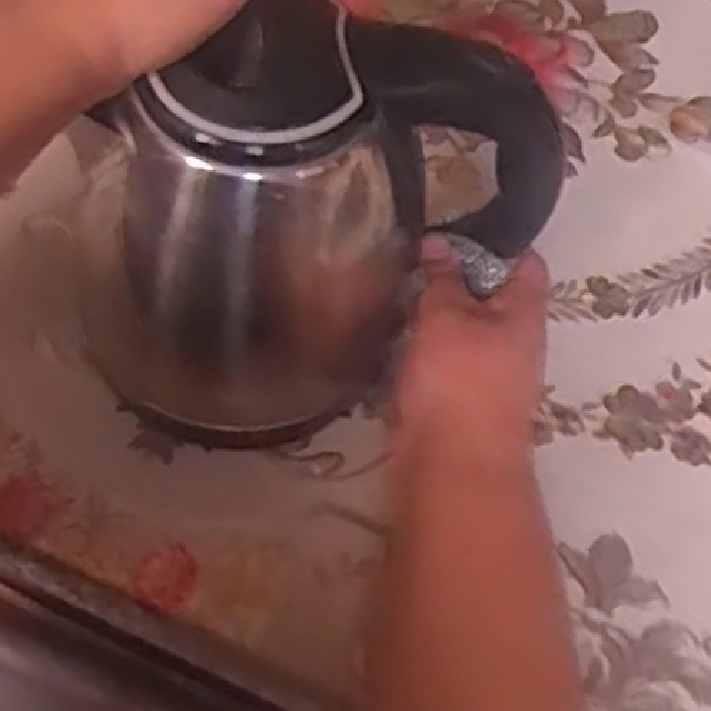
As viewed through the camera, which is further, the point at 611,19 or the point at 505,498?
the point at 611,19

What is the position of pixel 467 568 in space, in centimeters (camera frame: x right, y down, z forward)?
(4.1, 7.9, 41.2)

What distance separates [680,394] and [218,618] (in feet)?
0.833

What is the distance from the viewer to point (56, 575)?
1.548 ft

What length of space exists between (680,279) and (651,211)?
46 millimetres

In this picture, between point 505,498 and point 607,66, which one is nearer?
point 505,498

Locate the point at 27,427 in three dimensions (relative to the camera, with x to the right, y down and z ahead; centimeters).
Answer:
(-15.6, 3.4, 49.1)

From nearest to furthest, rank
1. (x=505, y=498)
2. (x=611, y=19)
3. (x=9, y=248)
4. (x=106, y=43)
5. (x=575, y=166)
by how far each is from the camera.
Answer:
(x=106, y=43)
(x=505, y=498)
(x=9, y=248)
(x=575, y=166)
(x=611, y=19)

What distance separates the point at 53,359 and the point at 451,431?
0.199 meters

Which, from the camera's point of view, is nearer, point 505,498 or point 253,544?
point 505,498

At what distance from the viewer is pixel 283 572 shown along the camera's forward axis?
0.474 metres

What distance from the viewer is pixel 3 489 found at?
472 mm

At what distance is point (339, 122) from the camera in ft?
1.202

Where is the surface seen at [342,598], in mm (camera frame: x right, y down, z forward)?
(-7, 105, 471)

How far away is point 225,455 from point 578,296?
0.207 m

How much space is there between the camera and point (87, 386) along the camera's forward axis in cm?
50.0

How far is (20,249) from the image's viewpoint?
1.750ft

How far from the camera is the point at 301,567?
1.563ft

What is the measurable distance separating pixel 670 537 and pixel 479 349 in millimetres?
139

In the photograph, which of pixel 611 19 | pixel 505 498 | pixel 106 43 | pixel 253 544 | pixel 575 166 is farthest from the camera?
pixel 611 19

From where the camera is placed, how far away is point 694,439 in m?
0.534

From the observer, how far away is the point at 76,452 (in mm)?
488

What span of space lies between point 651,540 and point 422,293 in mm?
155
